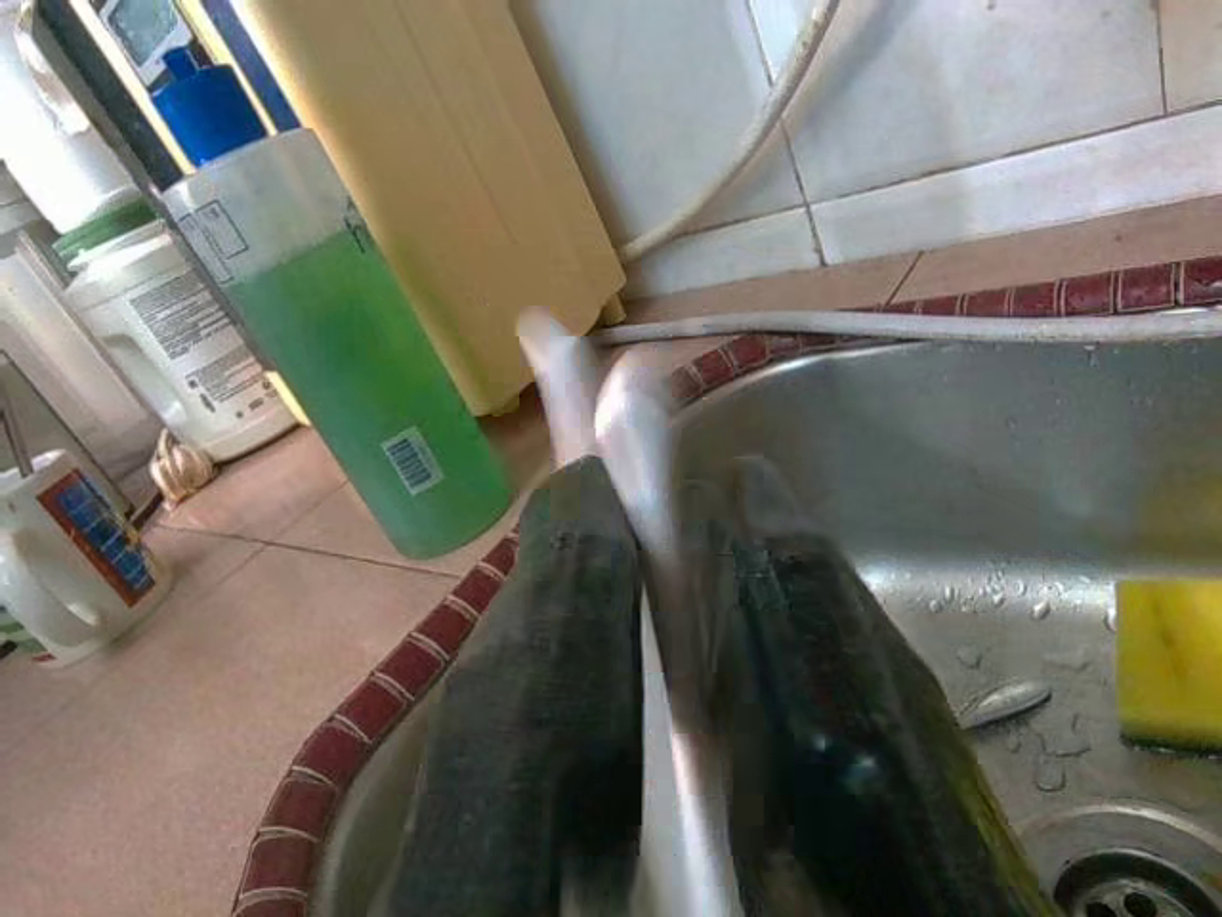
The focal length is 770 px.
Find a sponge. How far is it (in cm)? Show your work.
Position in the image: (1169, 631)
Endpoints: (1169, 581), (1169, 746)
Size in pixels = 746 - 581 = 165 px
Actual size: about 6.9 cm
Distance from the camera = focal length * actual size / size in pixels = 770 * 6.9 / 165 = 32.2 cm
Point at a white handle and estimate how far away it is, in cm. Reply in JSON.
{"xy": [44, 616], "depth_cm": 36.9}
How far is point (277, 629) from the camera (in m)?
0.33
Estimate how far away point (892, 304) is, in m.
0.35
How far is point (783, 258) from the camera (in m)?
0.44
